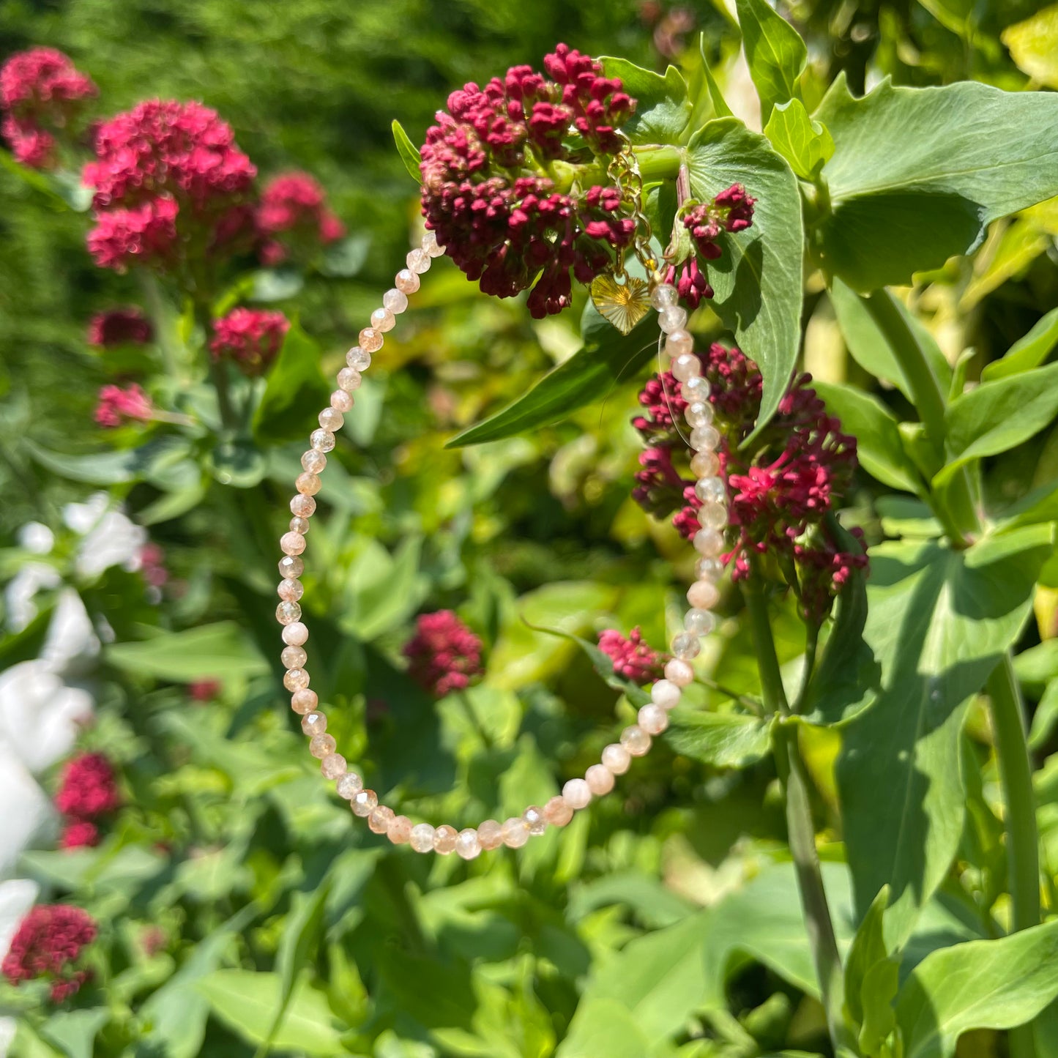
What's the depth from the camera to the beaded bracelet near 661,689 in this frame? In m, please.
0.175 m
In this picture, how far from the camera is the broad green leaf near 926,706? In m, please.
0.194 m
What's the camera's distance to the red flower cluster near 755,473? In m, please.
0.177 m
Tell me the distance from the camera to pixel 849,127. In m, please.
0.183 m
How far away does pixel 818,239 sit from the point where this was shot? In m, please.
0.186 m
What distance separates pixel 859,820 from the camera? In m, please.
0.192 m
